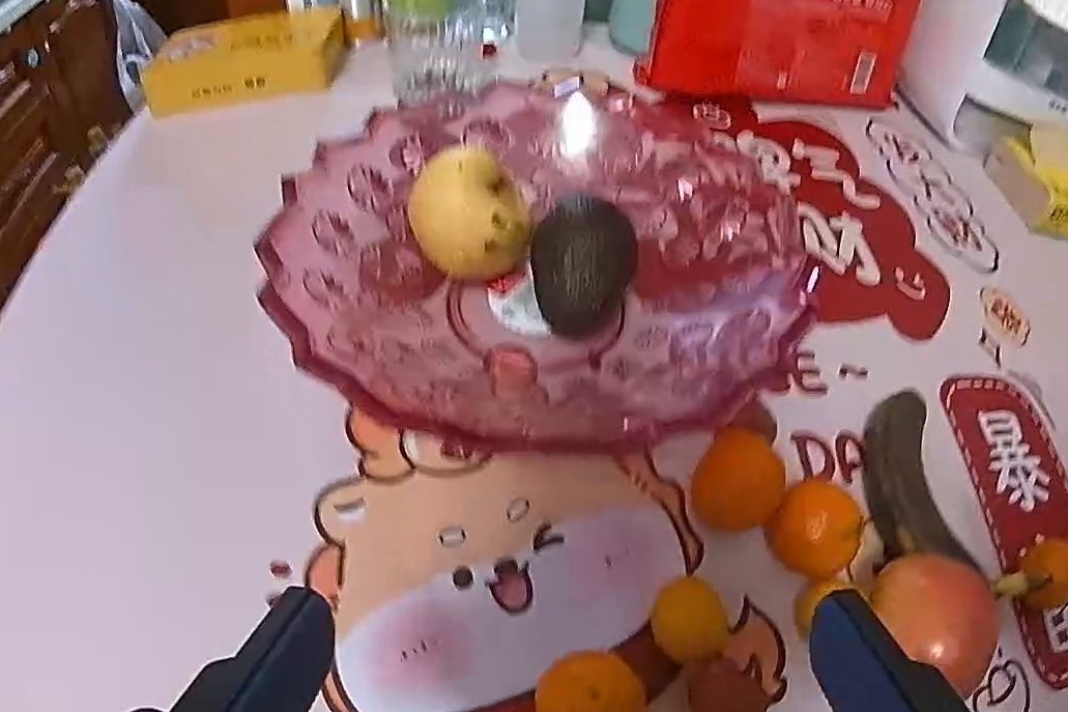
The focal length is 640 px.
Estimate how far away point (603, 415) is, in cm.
26.5
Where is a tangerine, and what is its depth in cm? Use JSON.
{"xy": [592, 701], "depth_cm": 21.0}
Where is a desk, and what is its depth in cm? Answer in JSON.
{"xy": [82, 385], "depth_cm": 29.6}
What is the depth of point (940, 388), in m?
0.35
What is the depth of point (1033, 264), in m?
0.45
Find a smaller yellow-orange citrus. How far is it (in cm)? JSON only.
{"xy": [688, 618], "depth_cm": 23.9}
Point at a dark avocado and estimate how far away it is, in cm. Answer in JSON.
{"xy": [581, 262], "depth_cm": 30.8}
